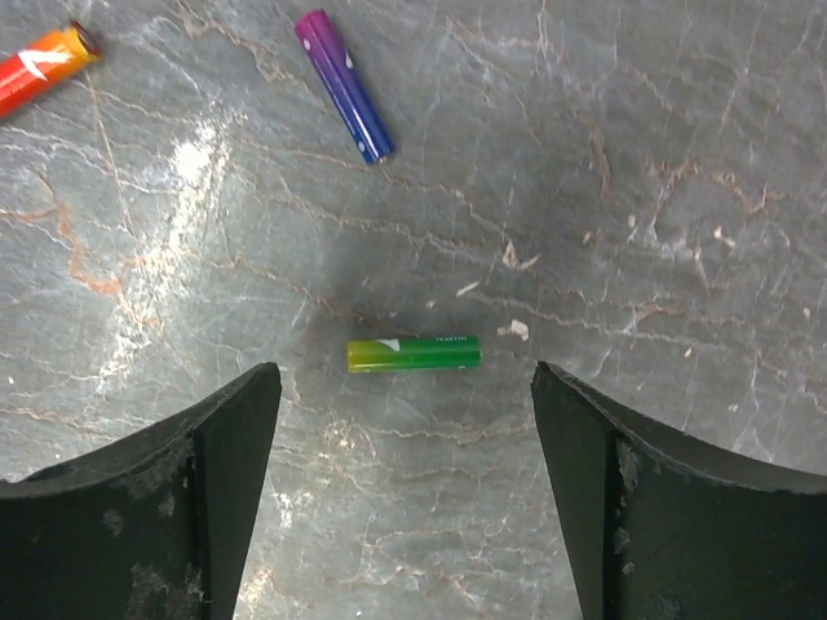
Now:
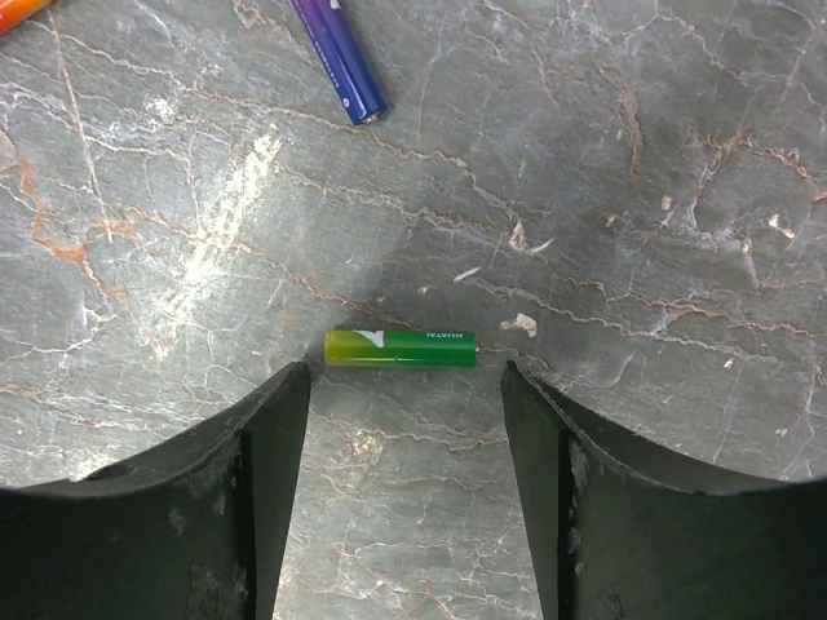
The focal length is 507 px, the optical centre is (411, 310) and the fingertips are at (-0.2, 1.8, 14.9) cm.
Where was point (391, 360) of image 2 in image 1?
[406, 364]
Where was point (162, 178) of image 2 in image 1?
[192, 216]
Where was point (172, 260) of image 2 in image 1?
[203, 289]
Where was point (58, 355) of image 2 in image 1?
[95, 382]
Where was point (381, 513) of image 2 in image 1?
[399, 505]
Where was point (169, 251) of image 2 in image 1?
[200, 281]
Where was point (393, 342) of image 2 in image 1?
[407, 349]
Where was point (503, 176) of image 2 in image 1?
[495, 203]
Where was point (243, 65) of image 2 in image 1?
[266, 114]
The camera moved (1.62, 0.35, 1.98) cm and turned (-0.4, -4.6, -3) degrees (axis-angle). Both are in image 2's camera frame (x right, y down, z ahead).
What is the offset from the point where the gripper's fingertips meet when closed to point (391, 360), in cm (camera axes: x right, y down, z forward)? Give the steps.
Match in image 1: (406, 364)
Lens distortion: small
With the camera's turn undone = (406, 364) rotated by (0.4, 4.6, 3) degrees = (444, 361)
Parallax in x = 444 - 391 = 53 px
Pixels from centre = 444 - 411 = 33 px
Depth = (focal length * move right - pixels from centre * move ahead) / parallax = (507 * 1.62 - 33 * 1.98) / 53 = (821.34 - 65.34) / 53 = 756 / 53 = 14.3 cm
Right of the camera = (x - centre x) * depth / focal length = (391 - 411) * 14.3 / 507 = -0.6 cm
Down from the camera = (y - centre y) * depth / focal length = (360 - 310) * 14.3 / 507 = 1.4 cm
Offset = (right, down, depth) - fingertips = (-0.6, 1.4, 14.3) - (-0.2, 1.8, 14.9) = (-0.4, -0.4, -0.6) cm
Is that point where the fingertips would close? yes
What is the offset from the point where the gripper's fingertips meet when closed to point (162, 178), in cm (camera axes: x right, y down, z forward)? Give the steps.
Match in image 1: (192, 216)
Lens distortion: small
With the camera's turn undone = (192, 216) rotated by (0.4, 4.6, 3) degrees = (244, 205)
Parallax in x = 244 - 162 = 82 px
Pixels from centre = 244 - 411 = -167 px
Depth = (focal length * move right - pixels from centre * move ahead) / parallax = (507 * 1.62 - (-167) * 1.98) / 82 = (821.34 - (-330.66)) / 82 = 1152 / 82 = 14.0 cm
Right of the camera = (x - centre x) * depth / focal length = (162 - 411) * 14.0 / 507 = -6.9 cm
Down from the camera = (y - centre y) * depth / focal length = (178 - 310) * 14.0 / 507 = -3.6 cm
Offset = (right, down, depth) - fingertips = (-6.9, -3.6, 14.0) - (-0.2, 1.8, 14.9) = (-6.7, -5.4, -0.9) cm
Is that point where the fingertips would close? no
